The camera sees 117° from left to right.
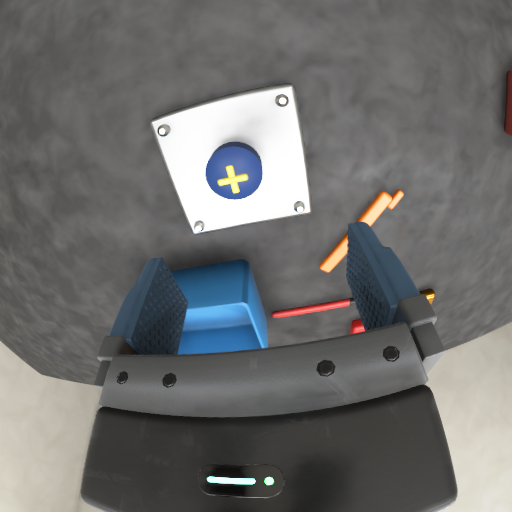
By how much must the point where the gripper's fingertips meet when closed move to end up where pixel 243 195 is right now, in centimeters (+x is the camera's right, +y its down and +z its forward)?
(-1.3, -6.1, 9.1)

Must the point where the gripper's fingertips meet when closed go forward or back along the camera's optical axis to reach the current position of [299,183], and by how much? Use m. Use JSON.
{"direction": "forward", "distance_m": 0.110}

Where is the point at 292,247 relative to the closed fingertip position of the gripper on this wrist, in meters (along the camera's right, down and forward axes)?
(0.044, -0.017, 0.176)

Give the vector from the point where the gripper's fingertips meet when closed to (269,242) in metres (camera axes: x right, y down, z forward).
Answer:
(0.015, -0.023, 0.171)

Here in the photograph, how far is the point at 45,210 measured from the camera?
0.851 feet

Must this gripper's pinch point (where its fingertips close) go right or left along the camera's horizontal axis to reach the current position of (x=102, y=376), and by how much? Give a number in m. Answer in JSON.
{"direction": "left", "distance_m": 0.058}

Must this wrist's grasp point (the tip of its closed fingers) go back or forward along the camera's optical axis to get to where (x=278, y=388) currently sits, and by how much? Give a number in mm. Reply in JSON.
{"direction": "back", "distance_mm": 76}

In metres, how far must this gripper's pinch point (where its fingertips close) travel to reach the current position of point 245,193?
0.109

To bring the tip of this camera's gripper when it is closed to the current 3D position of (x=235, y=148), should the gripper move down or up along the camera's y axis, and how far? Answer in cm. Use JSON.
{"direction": "up", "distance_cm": 9.7}

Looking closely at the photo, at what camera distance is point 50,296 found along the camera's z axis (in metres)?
0.376

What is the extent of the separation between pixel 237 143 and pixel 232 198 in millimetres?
51

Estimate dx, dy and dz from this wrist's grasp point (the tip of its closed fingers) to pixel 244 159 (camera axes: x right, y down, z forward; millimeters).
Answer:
(-11, -87, 68)

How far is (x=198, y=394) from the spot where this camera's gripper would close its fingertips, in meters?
0.081

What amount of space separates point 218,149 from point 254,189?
49 mm

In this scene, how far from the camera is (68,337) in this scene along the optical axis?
1.558 feet

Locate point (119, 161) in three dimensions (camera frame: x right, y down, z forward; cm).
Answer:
(-14.8, -10.2, 23.0)

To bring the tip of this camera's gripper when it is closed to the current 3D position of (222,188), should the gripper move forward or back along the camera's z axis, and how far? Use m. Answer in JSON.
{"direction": "forward", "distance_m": 0.082}

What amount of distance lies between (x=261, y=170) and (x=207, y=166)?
0.157 ft

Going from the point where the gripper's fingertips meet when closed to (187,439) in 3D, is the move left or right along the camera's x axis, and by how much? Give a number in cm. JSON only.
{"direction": "left", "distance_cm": 1.8}

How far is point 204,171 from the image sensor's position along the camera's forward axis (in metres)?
0.232
